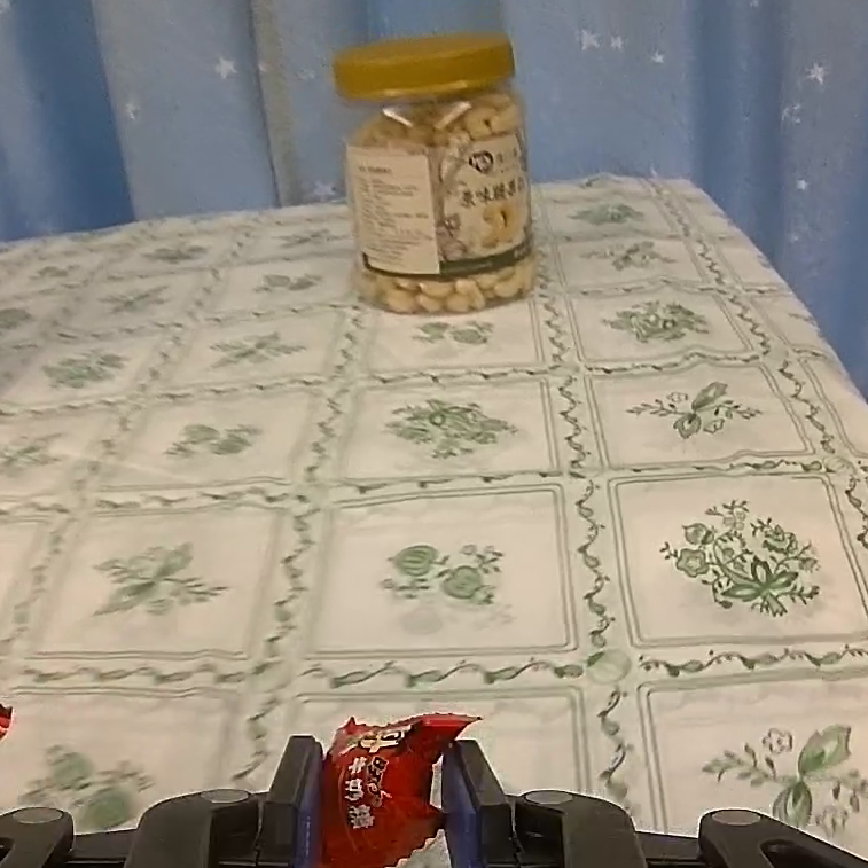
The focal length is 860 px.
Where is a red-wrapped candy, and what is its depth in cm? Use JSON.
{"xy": [381, 814], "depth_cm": 12.8}
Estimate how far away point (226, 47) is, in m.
0.574
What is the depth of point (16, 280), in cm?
59.2
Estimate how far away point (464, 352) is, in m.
0.399
